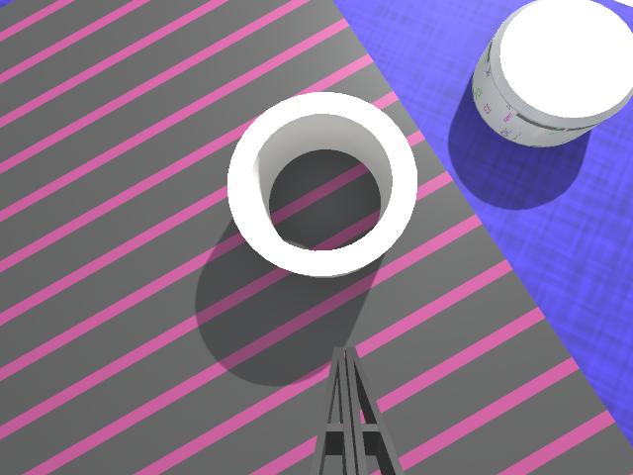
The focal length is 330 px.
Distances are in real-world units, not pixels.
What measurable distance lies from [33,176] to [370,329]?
0.264 meters

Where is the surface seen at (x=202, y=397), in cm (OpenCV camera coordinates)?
(-7.3, 10.2, 20.9)

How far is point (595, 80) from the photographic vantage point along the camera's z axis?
0.613ft

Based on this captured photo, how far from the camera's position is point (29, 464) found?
210 millimetres

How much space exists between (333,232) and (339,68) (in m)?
0.119

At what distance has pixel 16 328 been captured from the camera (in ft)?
0.733

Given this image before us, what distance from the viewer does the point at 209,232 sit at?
0.224 m

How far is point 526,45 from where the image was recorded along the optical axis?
0.193m

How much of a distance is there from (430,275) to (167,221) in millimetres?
181

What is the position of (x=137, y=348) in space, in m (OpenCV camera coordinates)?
(-0.118, 0.073, 0.216)

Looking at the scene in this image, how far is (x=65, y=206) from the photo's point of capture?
23.4cm

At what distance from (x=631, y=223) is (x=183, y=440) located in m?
0.315

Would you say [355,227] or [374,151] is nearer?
[374,151]

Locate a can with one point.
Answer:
(554, 71)

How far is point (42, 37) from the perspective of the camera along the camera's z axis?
25.6cm

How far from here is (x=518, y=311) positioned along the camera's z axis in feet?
0.669

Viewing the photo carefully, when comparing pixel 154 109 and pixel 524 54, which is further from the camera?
pixel 154 109
